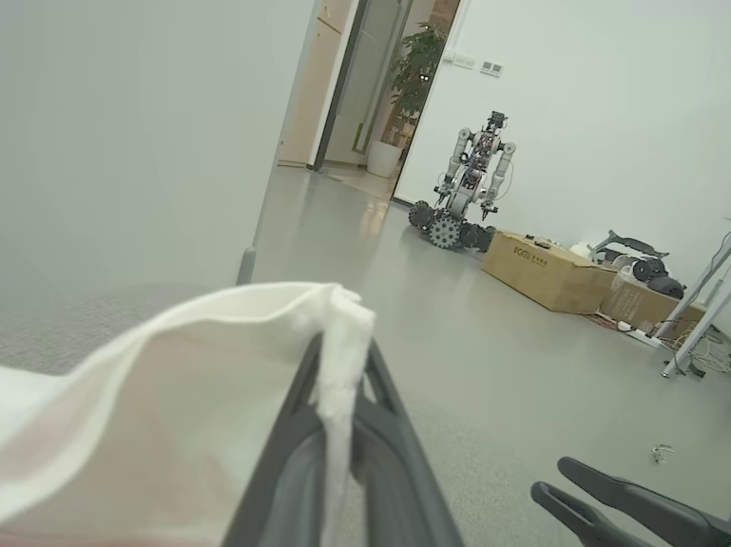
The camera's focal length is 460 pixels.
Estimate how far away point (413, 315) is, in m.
1.72
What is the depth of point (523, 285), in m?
2.43
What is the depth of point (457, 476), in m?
0.38
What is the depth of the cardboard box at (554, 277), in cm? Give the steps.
True size ≈ 62.0 cm
Opposite edges: (492, 246), (601, 301)
Size in pixels = √((601 - 492)² + (301 - 246)²) = 122 px
Depth = focal length × true size / size in pixels = 460 × 62.0 / 122 = 233.8 cm
